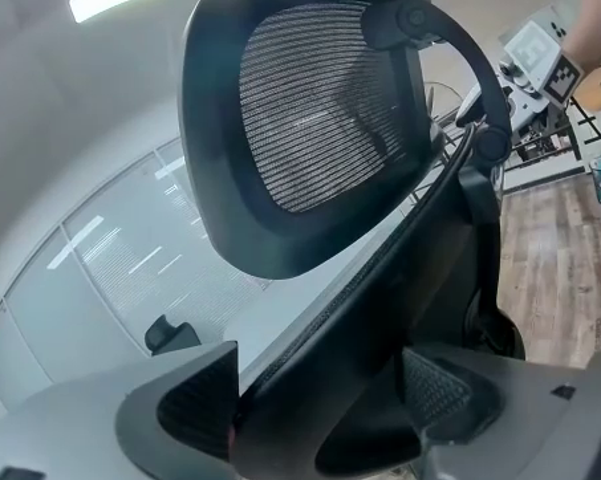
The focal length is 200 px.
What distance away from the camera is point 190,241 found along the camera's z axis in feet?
5.108

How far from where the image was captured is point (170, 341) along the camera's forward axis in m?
1.213

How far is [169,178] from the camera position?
61.64 inches

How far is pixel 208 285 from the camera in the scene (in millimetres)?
1551

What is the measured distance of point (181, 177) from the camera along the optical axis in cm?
160.4

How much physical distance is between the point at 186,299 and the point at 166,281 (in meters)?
0.208

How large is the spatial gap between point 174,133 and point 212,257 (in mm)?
1230

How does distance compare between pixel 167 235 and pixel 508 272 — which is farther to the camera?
pixel 167 235

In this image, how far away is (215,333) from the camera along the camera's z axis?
149.6 cm

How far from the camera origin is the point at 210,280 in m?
1.564

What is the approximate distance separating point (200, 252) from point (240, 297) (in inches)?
19.47

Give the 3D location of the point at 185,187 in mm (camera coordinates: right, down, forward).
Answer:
(-1000, -450, 1605)

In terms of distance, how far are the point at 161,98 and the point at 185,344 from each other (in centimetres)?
224.3

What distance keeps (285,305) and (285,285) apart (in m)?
0.249

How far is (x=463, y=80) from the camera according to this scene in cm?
116.7

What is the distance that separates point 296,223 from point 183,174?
1.888 metres

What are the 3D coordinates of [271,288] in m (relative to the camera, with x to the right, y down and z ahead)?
(-0.258, 0.421, 1.714)

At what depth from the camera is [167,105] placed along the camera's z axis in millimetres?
1615

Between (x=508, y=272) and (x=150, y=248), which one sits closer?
(x=508, y=272)

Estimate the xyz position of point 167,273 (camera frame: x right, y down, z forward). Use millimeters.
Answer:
(-1056, 261, 1449)
